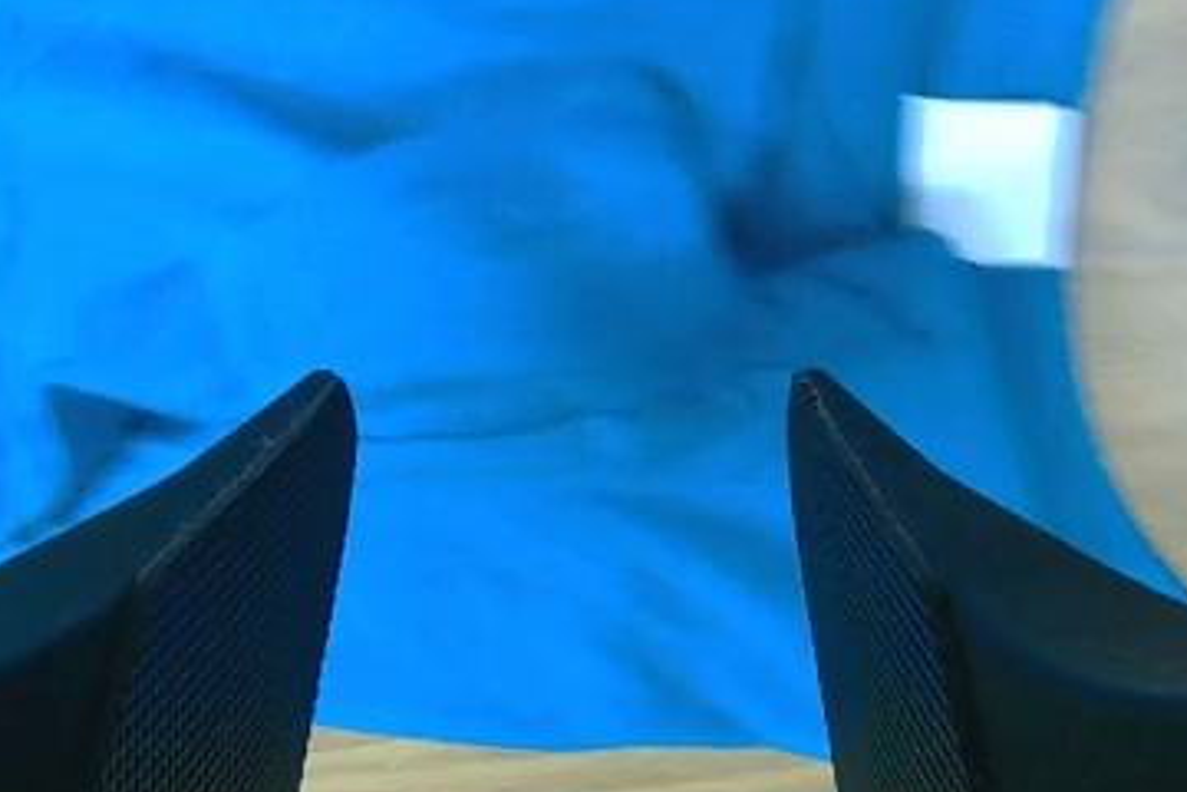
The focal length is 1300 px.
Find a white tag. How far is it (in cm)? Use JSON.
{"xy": [994, 179], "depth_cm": 19.8}
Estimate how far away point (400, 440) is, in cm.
21.7
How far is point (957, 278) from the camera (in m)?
0.195
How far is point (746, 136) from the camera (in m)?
0.202
